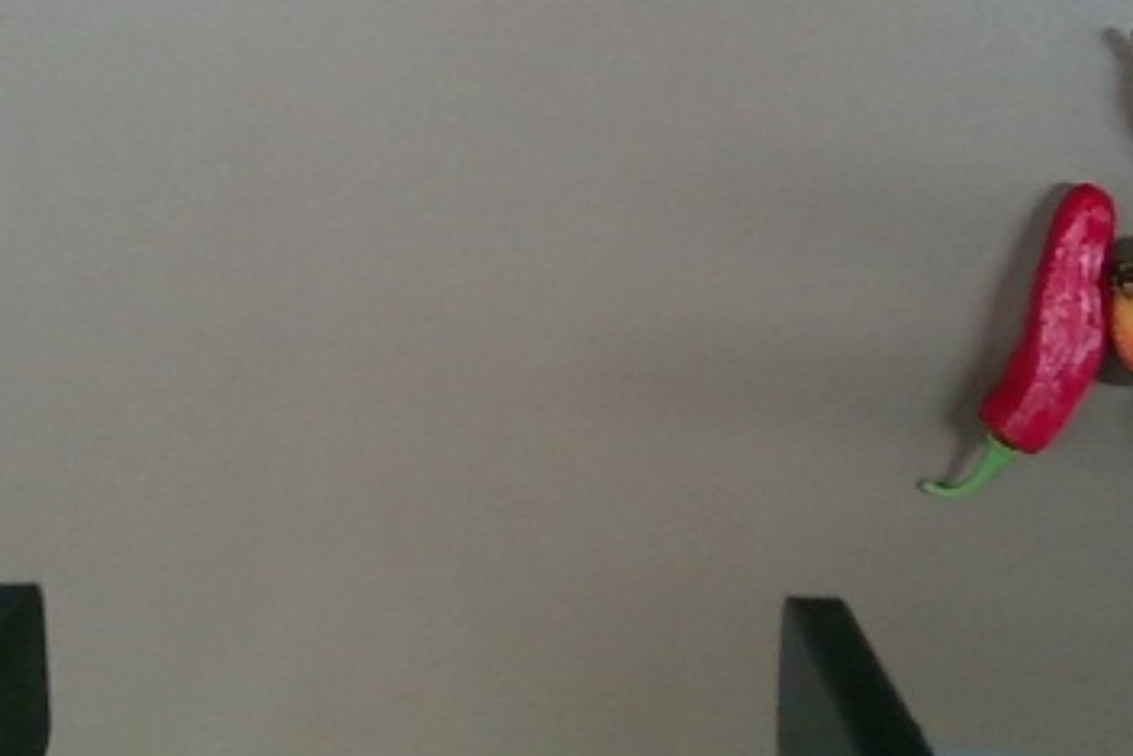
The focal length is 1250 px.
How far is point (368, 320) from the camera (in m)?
0.646
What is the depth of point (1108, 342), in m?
0.640
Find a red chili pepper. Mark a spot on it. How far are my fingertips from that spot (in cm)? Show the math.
Where the fingertips would meet: at (414, 668), depth ≈ 16.4 cm
Red chili pepper: at (1057, 358), depth ≈ 60.4 cm
Forward = object depth - fingertip depth = 60.4 - 16.4 = 44.0 cm
Right of the fingertips ≈ 28.5 cm
Down from the fingertips ≈ 1.6 cm
Total distance = √(forward² + right² + down²) = √(44.0² + 28.5² + 1.6²) = 52.4 cm
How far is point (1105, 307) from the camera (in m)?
0.607
